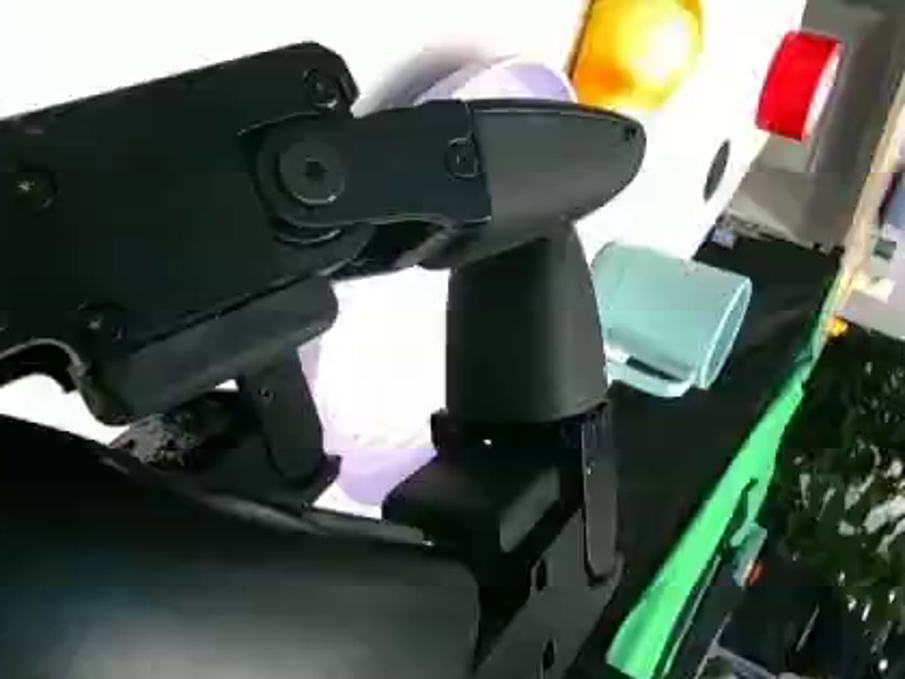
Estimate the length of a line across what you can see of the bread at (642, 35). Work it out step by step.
Actual size ≈ 6.3 cm
Edges: (582, 22), (702, 49)
Size in the image = √((702 - 582)² + (49 - 22)²) = 123 px
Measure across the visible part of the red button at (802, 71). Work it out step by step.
Actual size ≈ 9.4 cm
Edges: (780, 133), (817, 32)
Size in the image = √((817 - 780)² + (133 - 32)²) = 108 px
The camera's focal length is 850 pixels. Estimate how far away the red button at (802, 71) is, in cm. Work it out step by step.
Depth = focal length × actual size / size in the image = 850 × 9.4 / 108 = 74.0 cm
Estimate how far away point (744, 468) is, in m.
1.13
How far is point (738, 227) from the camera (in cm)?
127.6
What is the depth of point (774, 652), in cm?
331.3
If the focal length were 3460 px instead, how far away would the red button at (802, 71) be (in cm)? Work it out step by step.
Depth = focal length × actual size / size in the image = 3460 × 9.4 / 108 = 301.1 cm
